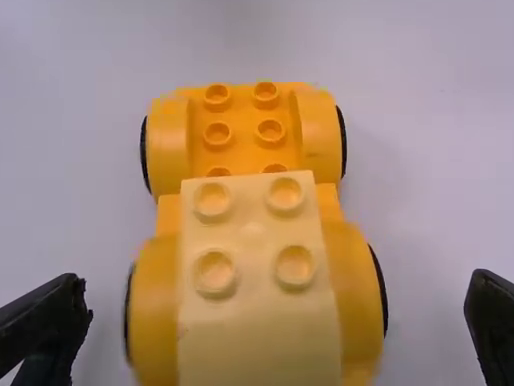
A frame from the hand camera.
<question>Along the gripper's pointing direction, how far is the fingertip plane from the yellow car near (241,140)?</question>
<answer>About 4.2 centimeters.</answer>
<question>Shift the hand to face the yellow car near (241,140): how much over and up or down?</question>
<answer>Slide 1.1 centimeters left and 2.2 centimeters up.</answer>
